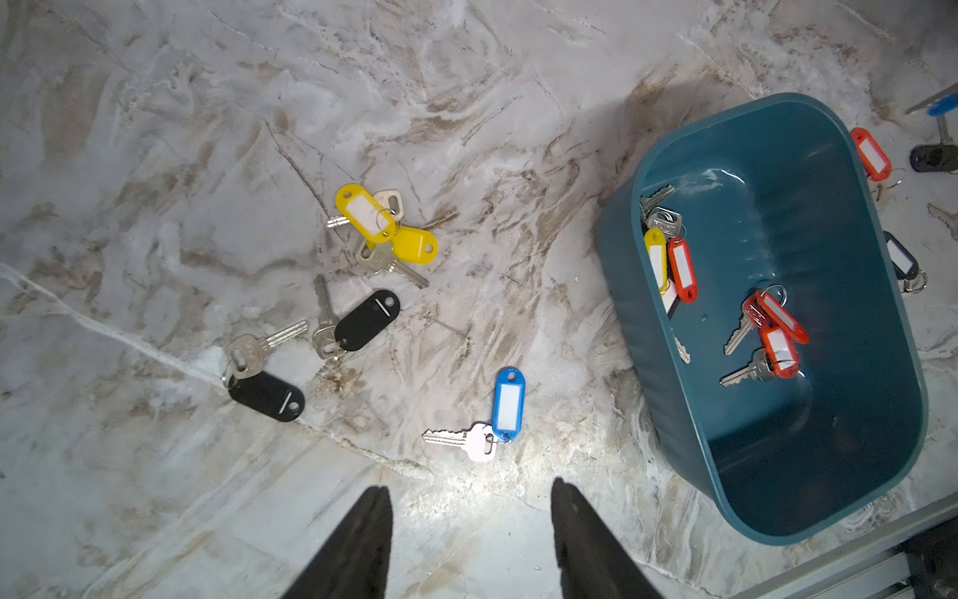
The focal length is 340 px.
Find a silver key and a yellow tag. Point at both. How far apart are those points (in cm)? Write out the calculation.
Silver key: pixel (477, 440), depth ≈ 24.2 cm
Yellow tag: pixel (370, 217), depth ≈ 22.4 cm
Difference across the image ≈ 16.1 cm
Depth difference = 24.2 − 22.4 = 1.8 cm
Distance = √(difference across the image² + depth difference²) = √(16.1² + 1.8²) = 16.2 cm
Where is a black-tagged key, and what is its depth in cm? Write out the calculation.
Position in the image: (364, 323)
Edges: (339, 343), (396, 296)
Size in the image = √((396 − 339)² + (343 − 296)²) = 74 px
Real size ≈ 4.7 cm
Depth = focal length × real size / size in the image = 340 × 4.7 / 74 = 21.6 cm
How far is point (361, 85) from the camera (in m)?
0.23
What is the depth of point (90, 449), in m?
0.21
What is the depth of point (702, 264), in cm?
26.6
